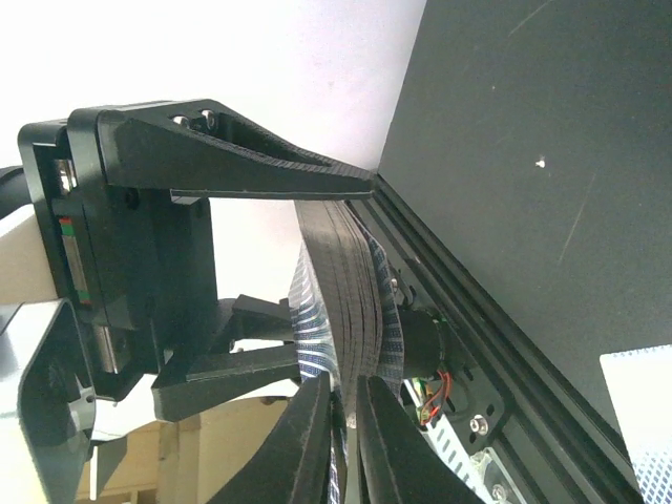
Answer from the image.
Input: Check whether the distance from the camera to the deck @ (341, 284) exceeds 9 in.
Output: no
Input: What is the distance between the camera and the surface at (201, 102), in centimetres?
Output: 15 cm
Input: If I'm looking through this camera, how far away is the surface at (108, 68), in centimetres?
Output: 46 cm
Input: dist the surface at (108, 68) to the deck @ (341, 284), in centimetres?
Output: 49 cm
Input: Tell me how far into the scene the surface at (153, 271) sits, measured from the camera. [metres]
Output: 0.14 m
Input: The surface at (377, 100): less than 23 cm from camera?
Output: no
